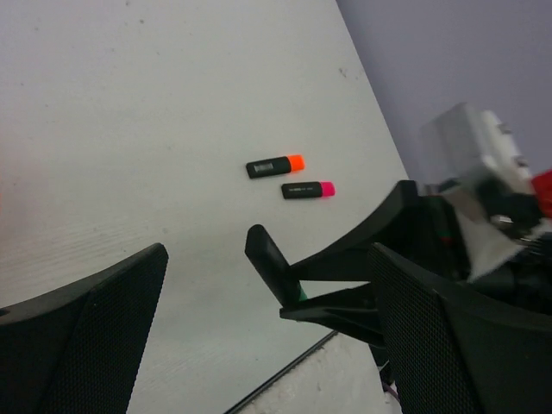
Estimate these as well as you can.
(1) Which object has the greater depth, pixel (99, 114) or pixel (19, 187)? Return JSON.
Solution: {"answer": "pixel (99, 114)"}
(2) Pixel (310, 75) further away than pixel (438, 266)? Return JSON.
Solution: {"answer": true}
(3) What's the difference between how far pixel (66, 128) is and how far pixel (441, 235) is from the camera? Measure in cm. Return JSON.
Solution: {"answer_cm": 16.4}
(4) Along the viewing direction, how far away is pixel (38, 210)? Measure in cm. Return JSON.
Solution: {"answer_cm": 31.0}
(5) Between pixel (438, 266) and pixel (66, 128), how far is it? Measure in cm. Return JSON.
Solution: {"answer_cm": 36.9}
